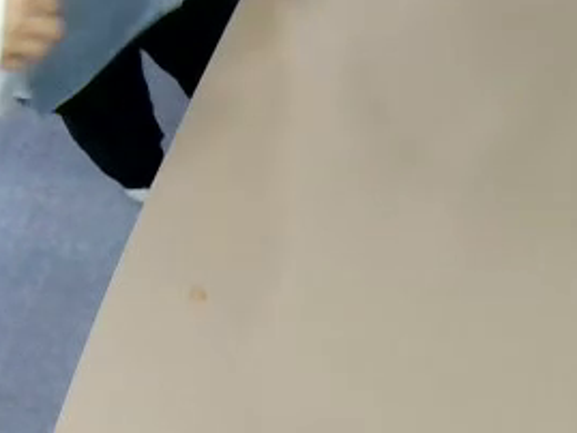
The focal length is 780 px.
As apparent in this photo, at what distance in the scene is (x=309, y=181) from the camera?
2.557ft

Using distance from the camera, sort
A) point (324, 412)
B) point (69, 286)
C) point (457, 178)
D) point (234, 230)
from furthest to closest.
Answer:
1. point (69, 286)
2. point (234, 230)
3. point (457, 178)
4. point (324, 412)

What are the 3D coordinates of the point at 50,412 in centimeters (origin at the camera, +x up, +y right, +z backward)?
(-46.1, -58.8, -179.2)

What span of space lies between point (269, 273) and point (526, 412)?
27.7cm

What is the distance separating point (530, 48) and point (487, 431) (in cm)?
39.4

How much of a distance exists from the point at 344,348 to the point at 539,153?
26.3 cm

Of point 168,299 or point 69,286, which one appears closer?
point 168,299

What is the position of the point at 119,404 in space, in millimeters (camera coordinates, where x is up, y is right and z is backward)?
(-183, -172, -750)

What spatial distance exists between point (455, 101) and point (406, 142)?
0.066m

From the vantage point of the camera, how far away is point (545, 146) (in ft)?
2.357

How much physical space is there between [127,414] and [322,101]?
0.376m

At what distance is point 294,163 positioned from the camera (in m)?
0.793

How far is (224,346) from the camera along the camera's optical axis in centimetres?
73.9

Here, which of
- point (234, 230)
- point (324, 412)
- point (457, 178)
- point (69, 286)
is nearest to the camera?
point (324, 412)

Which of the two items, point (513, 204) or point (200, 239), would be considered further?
point (200, 239)

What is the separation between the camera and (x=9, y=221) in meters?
2.055

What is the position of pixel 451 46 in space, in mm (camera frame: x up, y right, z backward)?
(181, 167, -794)

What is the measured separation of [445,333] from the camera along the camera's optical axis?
678mm

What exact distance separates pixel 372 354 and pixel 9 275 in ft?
5.028

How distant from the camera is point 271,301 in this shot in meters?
0.742

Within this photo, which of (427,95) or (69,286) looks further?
(69,286)

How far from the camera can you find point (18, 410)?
1823 mm

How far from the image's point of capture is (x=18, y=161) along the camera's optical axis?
83.81 inches
